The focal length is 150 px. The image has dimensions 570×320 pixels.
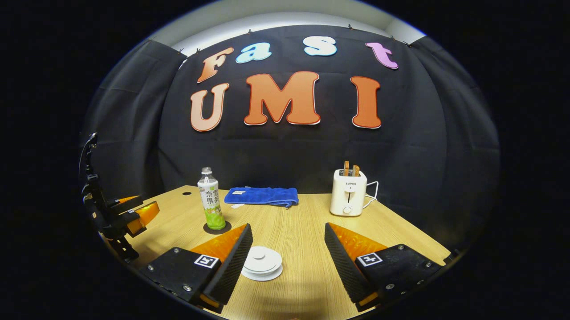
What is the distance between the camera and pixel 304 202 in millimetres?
634

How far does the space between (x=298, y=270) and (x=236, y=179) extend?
65.4 cm

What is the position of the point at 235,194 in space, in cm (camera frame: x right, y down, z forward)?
(-24.2, 16.6, 65.0)

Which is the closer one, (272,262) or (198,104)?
(272,262)

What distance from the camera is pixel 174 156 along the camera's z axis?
2.626 ft

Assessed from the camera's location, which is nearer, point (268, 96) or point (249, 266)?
point (249, 266)

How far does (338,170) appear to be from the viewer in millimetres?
627

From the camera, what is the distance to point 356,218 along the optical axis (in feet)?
1.428

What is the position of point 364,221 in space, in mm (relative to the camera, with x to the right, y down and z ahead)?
(273, 227, 409)

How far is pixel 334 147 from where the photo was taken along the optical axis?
2.198 ft

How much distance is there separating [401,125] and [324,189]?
1.981 ft

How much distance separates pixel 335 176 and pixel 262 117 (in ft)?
1.538

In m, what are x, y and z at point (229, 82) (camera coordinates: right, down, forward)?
(-0.327, -0.531, 0.655)

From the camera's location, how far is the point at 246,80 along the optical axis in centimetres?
63.8

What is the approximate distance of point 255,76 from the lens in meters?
0.628

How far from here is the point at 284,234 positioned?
371mm

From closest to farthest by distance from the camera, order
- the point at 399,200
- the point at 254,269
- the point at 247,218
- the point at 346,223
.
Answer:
the point at 254,269 → the point at 346,223 → the point at 247,218 → the point at 399,200

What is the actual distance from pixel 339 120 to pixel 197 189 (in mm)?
917

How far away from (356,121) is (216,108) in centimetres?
75.9

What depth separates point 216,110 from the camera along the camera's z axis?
69.4 cm

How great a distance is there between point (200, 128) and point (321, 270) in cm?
93.0

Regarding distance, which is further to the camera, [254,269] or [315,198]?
[315,198]

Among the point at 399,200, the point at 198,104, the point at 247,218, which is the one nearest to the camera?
the point at 247,218
